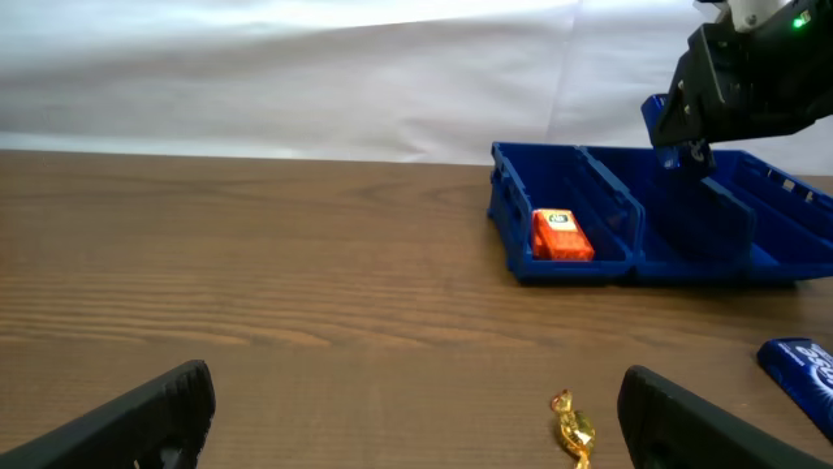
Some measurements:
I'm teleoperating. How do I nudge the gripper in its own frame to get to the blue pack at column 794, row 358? Right 10.3 in, down 5.3 in, forward 6.7 in
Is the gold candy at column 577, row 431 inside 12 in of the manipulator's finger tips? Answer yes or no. Yes
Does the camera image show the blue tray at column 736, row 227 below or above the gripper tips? Above
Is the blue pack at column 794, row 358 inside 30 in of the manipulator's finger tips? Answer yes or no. Yes
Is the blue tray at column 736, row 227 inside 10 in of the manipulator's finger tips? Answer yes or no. No
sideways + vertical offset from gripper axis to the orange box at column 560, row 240 Right 4.7 in, down 3.8 in
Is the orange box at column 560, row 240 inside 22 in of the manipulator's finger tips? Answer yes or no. Yes
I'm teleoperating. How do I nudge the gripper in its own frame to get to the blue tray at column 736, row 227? Right 10.6 in, down 3.3 in, forward 11.0 in
